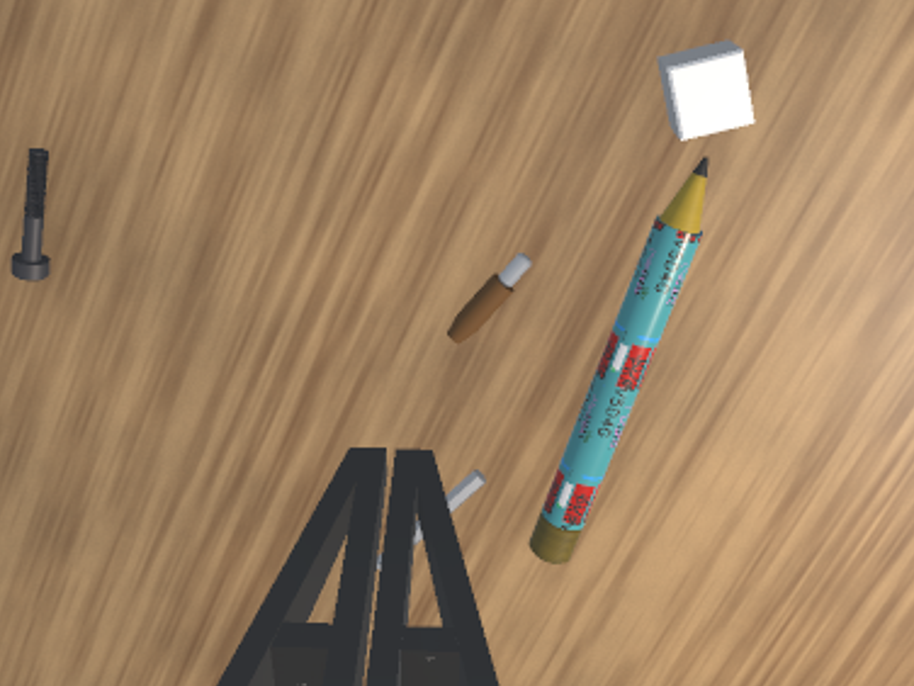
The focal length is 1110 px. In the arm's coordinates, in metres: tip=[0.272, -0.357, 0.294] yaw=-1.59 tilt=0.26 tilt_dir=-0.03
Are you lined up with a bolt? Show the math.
Bolt: at (32, 227)
Going straight down, the gripper lands at: (450, 108)
Gap right in the picture ≈ -0.127 m
Gap up in the picture ≈ -0.039 m
Picture right, in the arm's axes = (cos(yaw), sin(yaw)) = (cos(-1.59), sin(-1.59)) = (-0.019, -1.000)
Picture up, in the arm's axes = (-sin(yaw), cos(yaw)) = (1.000, -0.019)
Move = gap right × picture right + gap up × picture up = -0.127 × (-0.019, -1.000) + (-0.039) × (1.000, -0.019) = (-0.037, 0.128) m
New position = tip + move = (0.272, -0.357) + (-0.037, 0.128) = (0.235, -0.229) m
Distance to move = √((-0.037)² + 0.128²) = 0.133 m
Lined up (within 0.02 m)? 0.133 ≥ 0.02, so no
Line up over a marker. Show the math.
Marker: at (621, 370)
Going straight down, the gripper lands at: (450, 108)
Gap right in the picture ≈ 0.057 m
Gap up in the picture ≈ -0.078 m
Picture right, in the arm's axes = (cos(yaw), sin(yaw)) = (cos(-1.59), sin(-1.59)) = (-0.019, -1.000)
Picture up, in the arm's axes = (-sin(yaw), cos(yaw)) = (1.000, -0.019)
Move = gap right × picture right + gap up × picture up = 0.057 × (-0.019, -1.000) + (-0.078) × (1.000, -0.019) = (-0.079, -0.056) m
New position = tip + move = (0.272, -0.357) + (-0.079, -0.056) = (0.193, -0.413) m
Distance to move = √((-0.079)² + (-0.056)²) = 0.097 m
Lined up to begin with (within 0.02 m)? 0.097 ≥ 0.02, so no
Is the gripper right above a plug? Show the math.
Plug: at (487, 300)
Going straight down, the gripper lands at: (450, 108)
Gap right in the picture ≈ 0.013 m
Gap up in the picture ≈ -0.058 m
Picture right, in the arm's axes = (cos(yaw), sin(yaw)) = (cos(-1.59), sin(-1.59)) = (-0.019, -1.000)
Picture up, in the arm's axes = (-sin(yaw), cos(yaw)) = (1.000, -0.019)
Move = gap right × picture right + gap up × picture up = 0.013 × (-0.019, -1.000) + (-0.058) × (1.000, -0.019) = (-0.058, -0.012) m
New position = tip + move = (0.272, -0.357) + (-0.058, -0.012) = (0.214, -0.369) m
Distance to move = √((-0.058)² + (-0.012)²) = 0.059 m
Lined up (within 0.02 m)? 0.059 ≥ 0.02, so no
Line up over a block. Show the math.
Block: at (706, 91)
Going straight down, the gripper lands at: (450, 108)
Gap right in the picture ≈ 0.073 m
Gap up in the picture ≈ 0.012 m
Picture right, in the arm's axes = (cos(yaw), sin(yaw)) = (cos(-1.59), sin(-1.59)) = (-0.019, -1.000)
Picture up, in the arm's axes = (-sin(yaw), cos(yaw)) = (1.000, -0.019)
Move = gap right × picture right + gap up × picture up = 0.073 × (-0.019, -1.000) + 0.012 × (1.000, -0.019) = (0.011, -0.073) m
New position = tip + move = (0.272, -0.357) + (0.011, -0.073) = (0.283, -0.430) m
Distance to move = √(0.011² + (-0.073)²) = 0.074 m
Lined up to begin with (within 0.02 m)? 0.074 ≥ 0.02, so no
